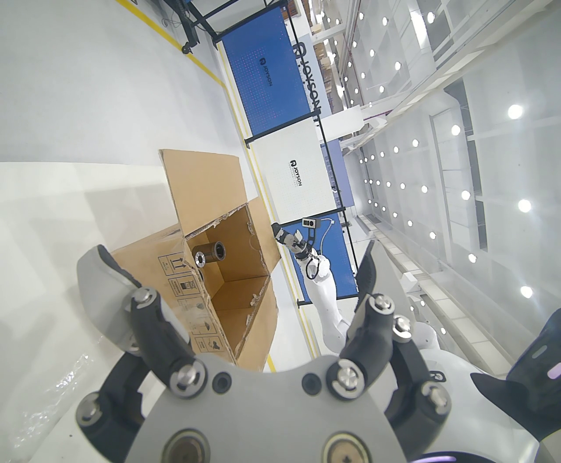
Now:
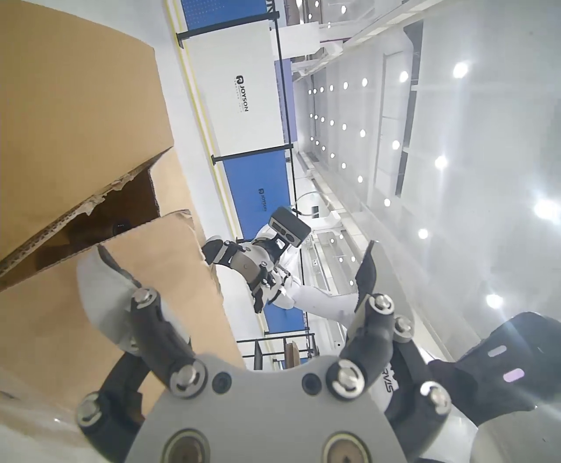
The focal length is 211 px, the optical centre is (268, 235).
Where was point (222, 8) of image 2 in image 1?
[279, 116]
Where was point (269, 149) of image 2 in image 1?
[323, 214]
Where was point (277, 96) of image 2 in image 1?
[328, 170]
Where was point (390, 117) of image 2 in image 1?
[451, 169]
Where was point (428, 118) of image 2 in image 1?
[493, 162]
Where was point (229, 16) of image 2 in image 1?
[285, 121]
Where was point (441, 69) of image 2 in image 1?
[492, 116]
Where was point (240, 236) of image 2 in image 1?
[303, 297]
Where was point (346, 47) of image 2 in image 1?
[389, 118]
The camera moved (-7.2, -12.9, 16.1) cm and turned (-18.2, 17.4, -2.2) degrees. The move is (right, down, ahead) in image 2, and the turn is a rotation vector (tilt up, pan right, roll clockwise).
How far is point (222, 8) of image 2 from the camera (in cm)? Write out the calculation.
Same point in image 1: (279, 116)
Lens distortion: too large to triangulate
Estimated depth ≈ 209.9 cm
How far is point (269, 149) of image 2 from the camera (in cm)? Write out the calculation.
Same point in image 1: (323, 214)
Lens distortion: small
With the camera's turn undone = (323, 214) rotated by (18.2, -17.4, 2.2) degrees = (261, 144)
Disparity in x = 261 − 269 = -8 px, too small to triangulate
Estimated depth ≈ 289.0 cm
